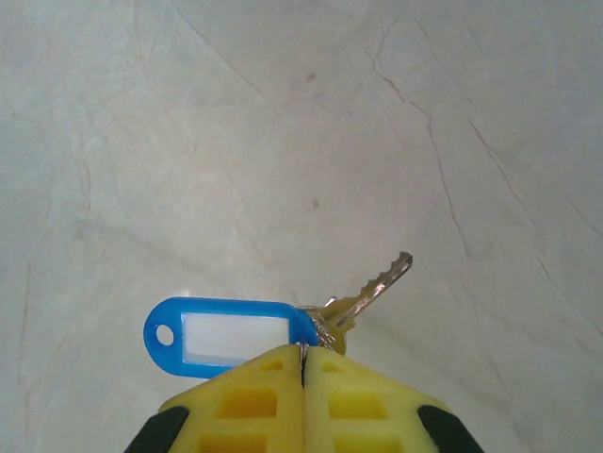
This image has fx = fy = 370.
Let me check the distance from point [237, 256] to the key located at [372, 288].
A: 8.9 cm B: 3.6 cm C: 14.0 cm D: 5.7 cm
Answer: D: 5.7 cm
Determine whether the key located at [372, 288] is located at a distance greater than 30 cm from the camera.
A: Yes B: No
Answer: B: No
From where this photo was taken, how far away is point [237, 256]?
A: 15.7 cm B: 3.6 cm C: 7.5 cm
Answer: A: 15.7 cm
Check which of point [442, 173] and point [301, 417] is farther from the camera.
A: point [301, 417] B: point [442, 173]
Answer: B: point [442, 173]
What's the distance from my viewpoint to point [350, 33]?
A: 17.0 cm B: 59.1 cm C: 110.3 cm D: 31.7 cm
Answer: A: 17.0 cm
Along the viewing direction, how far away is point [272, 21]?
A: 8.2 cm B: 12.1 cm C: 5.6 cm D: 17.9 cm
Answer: D: 17.9 cm
